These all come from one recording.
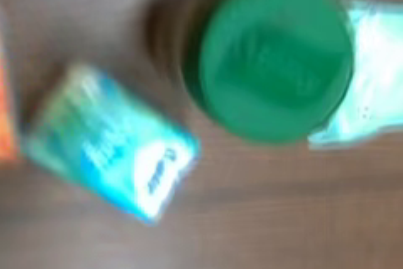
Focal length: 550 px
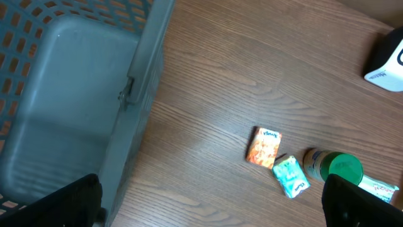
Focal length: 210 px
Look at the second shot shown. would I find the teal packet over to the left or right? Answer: right
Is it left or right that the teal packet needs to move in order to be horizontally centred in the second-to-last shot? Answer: right
